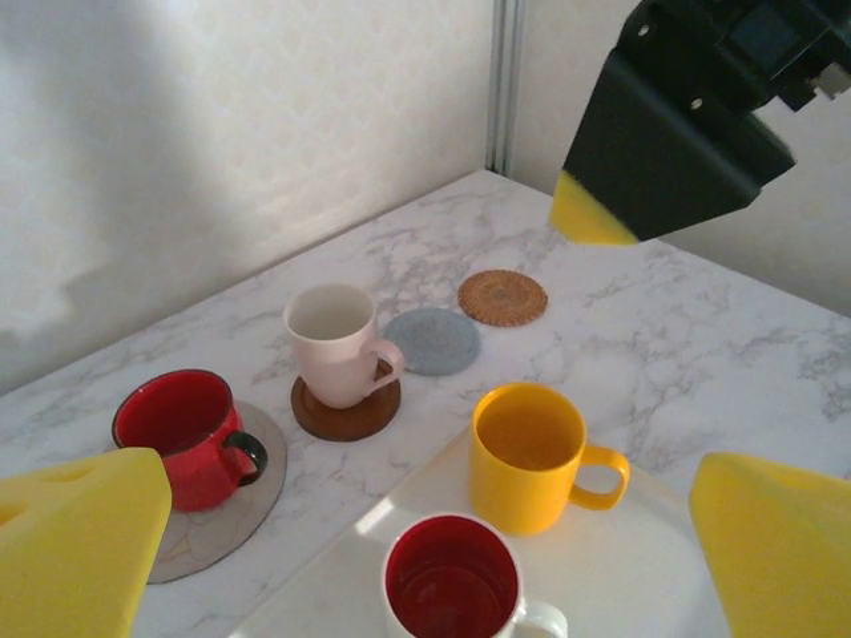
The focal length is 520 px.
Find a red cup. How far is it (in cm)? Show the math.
Pixel: (181, 415)
Edge pixels: (149, 380), (226, 498)
Size in pixels = √((226 − 149)² + (498 − 380)²) = 141 px
Physical size ≈ 11.6 cm
Distance from the camera = focal length × physical size ÷ size in pixels = 520 × 11.6 ÷ 141 = 42.8 cm
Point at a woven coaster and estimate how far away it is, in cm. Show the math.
Pixel: (500, 298)
Edge pixels: (459, 298), (547, 298)
Size in pixels = 547 − 459 = 88 px
Physical size ≈ 10.7 cm
Distance from the camera = focal length × physical size ÷ size in pixels = 520 × 10.7 ÷ 88 = 63.2 cm
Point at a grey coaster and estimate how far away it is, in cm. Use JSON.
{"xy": [439, 342], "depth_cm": 57.7}
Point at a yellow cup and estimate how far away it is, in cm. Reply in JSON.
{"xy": [529, 448], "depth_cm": 43.9}
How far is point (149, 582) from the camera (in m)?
0.387
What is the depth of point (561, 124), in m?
0.846
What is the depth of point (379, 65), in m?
0.689
